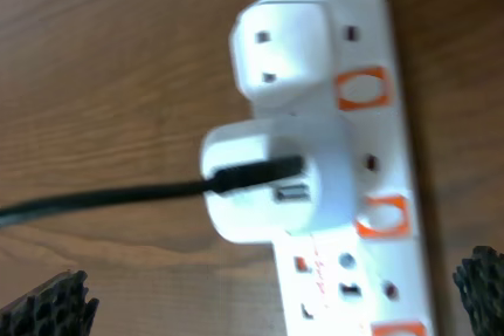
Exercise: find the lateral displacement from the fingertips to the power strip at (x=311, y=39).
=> 22 mm to the right.
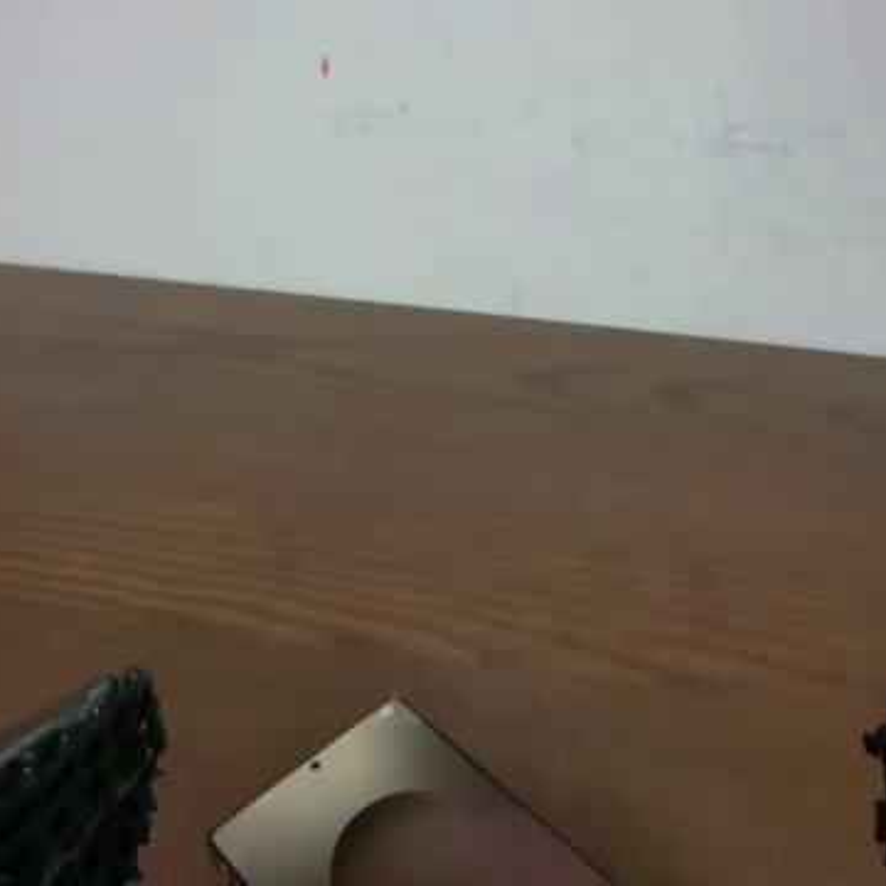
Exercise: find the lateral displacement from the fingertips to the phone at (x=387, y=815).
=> 46 mm to the left.
